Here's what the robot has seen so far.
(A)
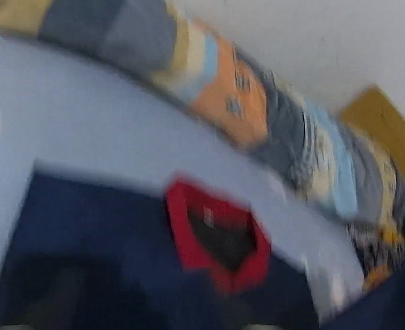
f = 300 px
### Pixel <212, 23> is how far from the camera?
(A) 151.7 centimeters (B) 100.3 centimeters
B

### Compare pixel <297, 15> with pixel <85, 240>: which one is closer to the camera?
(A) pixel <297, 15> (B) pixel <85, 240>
B

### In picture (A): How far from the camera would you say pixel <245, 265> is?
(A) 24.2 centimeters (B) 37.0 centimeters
B

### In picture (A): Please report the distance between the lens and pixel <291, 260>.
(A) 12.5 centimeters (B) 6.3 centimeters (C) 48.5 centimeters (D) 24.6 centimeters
C

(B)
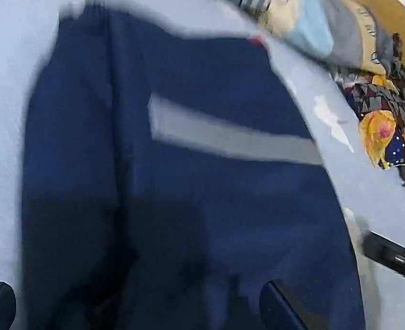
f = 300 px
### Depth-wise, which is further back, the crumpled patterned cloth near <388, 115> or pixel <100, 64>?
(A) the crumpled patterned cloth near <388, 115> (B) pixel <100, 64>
A

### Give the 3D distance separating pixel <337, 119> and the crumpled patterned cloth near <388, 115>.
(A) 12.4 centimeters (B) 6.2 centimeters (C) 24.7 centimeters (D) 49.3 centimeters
C

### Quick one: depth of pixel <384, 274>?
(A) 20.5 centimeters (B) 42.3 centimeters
B

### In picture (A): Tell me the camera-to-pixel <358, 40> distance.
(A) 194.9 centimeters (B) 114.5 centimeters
B

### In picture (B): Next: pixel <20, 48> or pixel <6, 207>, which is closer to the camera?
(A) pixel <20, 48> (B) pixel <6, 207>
B

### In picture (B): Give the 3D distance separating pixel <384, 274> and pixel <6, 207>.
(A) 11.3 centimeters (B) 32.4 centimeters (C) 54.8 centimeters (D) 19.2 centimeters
C

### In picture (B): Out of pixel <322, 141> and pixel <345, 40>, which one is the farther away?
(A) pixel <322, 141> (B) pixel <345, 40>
B

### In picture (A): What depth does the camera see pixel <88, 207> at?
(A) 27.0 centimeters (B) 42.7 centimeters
A

